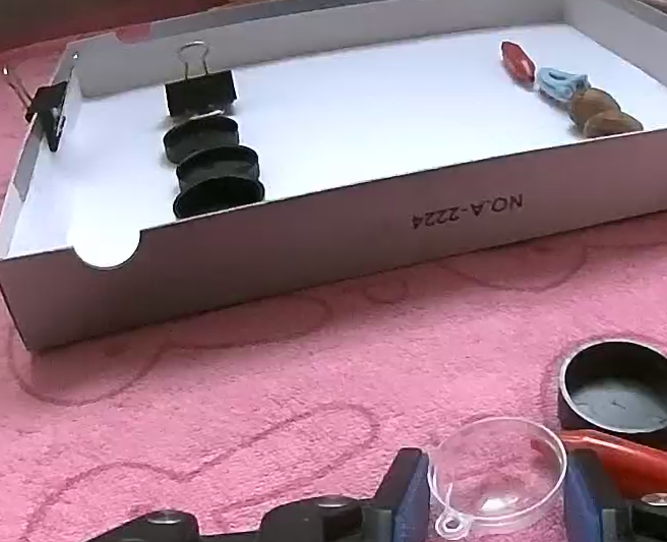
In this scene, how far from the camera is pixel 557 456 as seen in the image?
0.171 m

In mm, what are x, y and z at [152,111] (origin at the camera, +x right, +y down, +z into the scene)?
(-96, -81, 381)

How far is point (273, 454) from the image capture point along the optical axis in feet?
0.629

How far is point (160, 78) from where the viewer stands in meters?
0.416

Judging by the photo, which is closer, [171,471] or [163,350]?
[171,471]

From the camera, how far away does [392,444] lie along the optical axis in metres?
0.189

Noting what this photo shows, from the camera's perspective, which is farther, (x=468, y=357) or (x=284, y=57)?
(x=284, y=57)

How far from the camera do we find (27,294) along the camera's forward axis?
0.721 feet

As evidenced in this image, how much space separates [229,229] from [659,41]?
0.850 ft

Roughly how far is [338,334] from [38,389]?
96 millimetres

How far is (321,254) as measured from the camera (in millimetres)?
236

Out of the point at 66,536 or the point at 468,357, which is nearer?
the point at 66,536

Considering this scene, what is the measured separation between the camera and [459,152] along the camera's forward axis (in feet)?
1.018

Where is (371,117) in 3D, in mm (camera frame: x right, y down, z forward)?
(16, -71, 347)

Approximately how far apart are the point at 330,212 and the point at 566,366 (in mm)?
84

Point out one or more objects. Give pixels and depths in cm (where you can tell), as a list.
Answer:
- clear dome lid [499, 475]
- grey box [405, 237]: 24.0 cm
- binder clip [199, 88]: 35.6 cm

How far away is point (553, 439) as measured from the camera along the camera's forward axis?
0.570 feet

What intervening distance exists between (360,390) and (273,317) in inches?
1.70
